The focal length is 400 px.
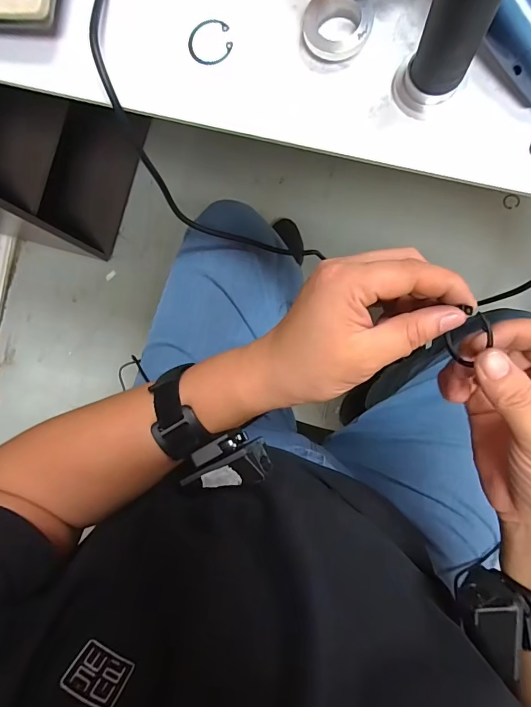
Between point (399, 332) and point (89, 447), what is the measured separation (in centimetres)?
22.3

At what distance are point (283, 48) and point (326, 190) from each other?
2.519 ft

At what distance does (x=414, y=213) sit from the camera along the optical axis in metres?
1.019

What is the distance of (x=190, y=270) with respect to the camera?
0.486 m

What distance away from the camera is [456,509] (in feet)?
1.418

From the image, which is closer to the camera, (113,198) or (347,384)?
(347,384)

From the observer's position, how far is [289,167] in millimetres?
1030

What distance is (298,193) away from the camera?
3.472 ft

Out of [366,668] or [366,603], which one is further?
[366,603]

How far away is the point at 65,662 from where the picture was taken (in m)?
0.160

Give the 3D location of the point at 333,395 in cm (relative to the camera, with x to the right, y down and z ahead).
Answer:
(4.2, 2.6, 24.9)

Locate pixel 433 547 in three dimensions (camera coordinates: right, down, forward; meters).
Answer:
(0.184, 0.213, 0.442)

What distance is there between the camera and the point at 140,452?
0.297 metres

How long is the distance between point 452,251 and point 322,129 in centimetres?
83.7

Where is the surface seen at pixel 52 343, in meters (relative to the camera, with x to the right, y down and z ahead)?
(-0.600, -0.029, 1.136)

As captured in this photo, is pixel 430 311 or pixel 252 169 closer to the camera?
pixel 430 311

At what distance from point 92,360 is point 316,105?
0.986 metres

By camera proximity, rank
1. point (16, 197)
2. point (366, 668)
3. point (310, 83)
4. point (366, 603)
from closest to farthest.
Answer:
point (366, 668), point (366, 603), point (310, 83), point (16, 197)

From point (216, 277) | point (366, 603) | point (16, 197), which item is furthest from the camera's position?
point (16, 197)

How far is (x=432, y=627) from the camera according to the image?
0.256 meters

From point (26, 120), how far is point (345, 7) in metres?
0.751

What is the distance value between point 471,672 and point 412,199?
0.995 meters

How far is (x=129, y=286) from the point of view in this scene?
1100mm
